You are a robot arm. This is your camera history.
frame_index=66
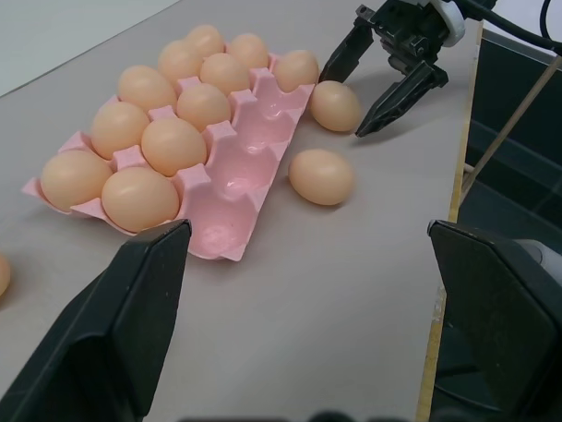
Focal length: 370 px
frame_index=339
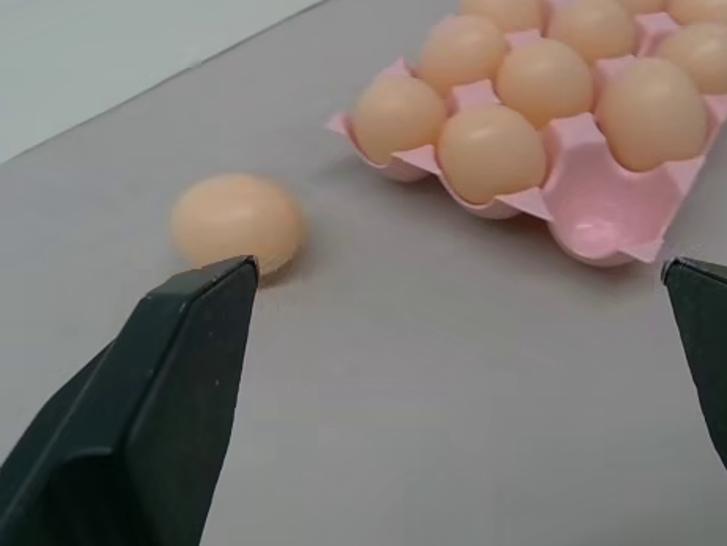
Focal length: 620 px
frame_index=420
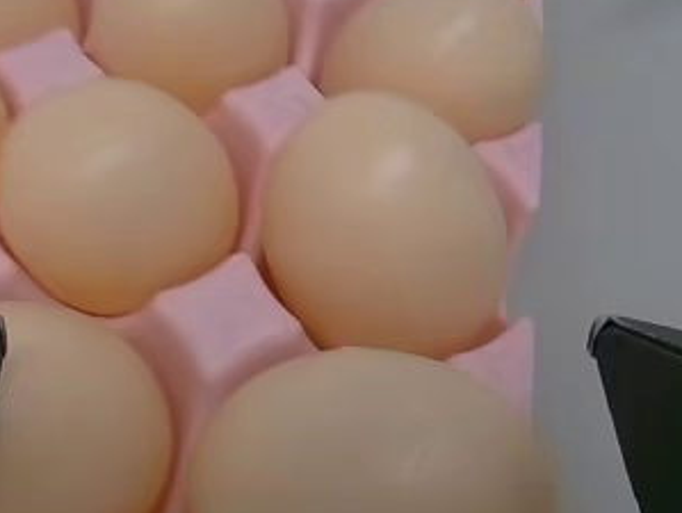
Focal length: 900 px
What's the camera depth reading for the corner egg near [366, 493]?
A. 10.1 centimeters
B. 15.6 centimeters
A
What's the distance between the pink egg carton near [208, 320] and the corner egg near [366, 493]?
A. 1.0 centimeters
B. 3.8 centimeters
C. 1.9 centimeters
B
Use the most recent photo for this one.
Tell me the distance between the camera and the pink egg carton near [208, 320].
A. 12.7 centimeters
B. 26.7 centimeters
A
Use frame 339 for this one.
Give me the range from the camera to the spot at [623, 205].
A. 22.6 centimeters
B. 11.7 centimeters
A
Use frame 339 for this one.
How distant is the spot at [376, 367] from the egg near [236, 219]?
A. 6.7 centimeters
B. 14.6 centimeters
A
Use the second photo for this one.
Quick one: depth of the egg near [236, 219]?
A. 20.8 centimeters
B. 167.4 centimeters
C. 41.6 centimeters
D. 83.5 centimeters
A
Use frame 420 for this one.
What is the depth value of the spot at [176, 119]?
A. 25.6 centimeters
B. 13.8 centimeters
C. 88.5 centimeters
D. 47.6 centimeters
B
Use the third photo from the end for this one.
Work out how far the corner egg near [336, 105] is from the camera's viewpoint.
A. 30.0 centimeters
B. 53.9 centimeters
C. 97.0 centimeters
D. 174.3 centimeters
A
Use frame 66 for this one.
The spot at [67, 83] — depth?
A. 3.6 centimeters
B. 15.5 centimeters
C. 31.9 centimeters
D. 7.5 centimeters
C
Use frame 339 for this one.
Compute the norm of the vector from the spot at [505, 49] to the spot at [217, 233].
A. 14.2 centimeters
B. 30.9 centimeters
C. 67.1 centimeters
A
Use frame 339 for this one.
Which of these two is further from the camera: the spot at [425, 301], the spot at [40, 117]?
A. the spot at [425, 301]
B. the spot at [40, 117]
B
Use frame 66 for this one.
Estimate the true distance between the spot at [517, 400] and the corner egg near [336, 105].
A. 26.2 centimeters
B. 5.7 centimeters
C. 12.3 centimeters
A
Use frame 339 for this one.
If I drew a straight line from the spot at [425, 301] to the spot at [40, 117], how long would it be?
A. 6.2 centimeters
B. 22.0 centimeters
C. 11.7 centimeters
B
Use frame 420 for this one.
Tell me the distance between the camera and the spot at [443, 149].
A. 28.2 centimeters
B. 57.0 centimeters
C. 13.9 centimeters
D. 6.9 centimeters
C
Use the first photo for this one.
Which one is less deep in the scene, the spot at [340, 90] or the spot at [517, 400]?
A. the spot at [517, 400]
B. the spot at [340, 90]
A
